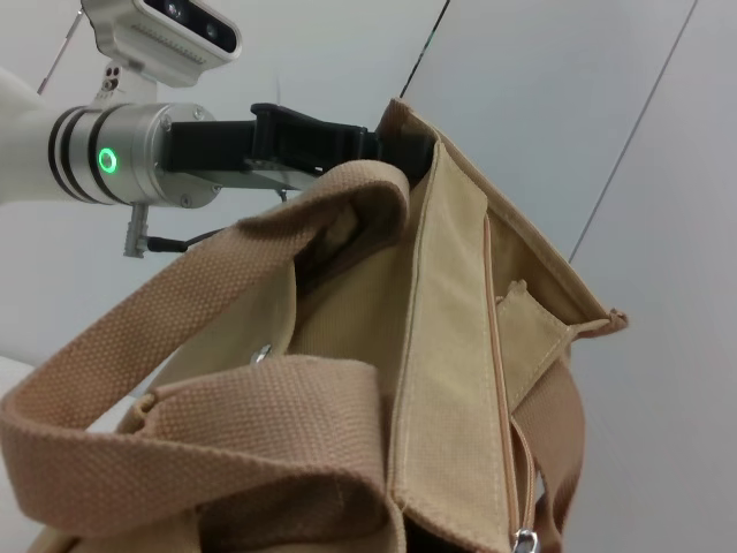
Depth of the spot at pixel (678, 157) from the viewer? A rough figure will do. Say it as you would aloud. Seventy-one centimetres
Depth of the spot at pixel (280, 17) from the viewer? A rough figure will do. Say it as you would aloud. Eighty-six centimetres
Depth of the spot at pixel (623, 524) from the viewer? A rough figure will do. Say it as you would aloud. Sixty-seven centimetres
Depth of the spot at pixel (80, 221) from the viewer? A rough figure will do. Say it as you would aloud. Eighty-two centimetres
Depth of the spot at pixel (314, 80) from the viewer? A rough figure will do. Say it as you would aloud. Ninety-one centimetres
Depth of the spot at pixel (683, 270) from the viewer? A rough figure will do. Say it as you would aloud. Sixty-eight centimetres
Camera-to-spot at pixel (494, 163) range? A rough figure will do. Say it as you would aloud. Eighty-five centimetres
Tell me how far it is between the spot at pixel (80, 221) and the spot at pixel (678, 157). A rough figure will do. Say it as you would aloud. Sixty-seven centimetres
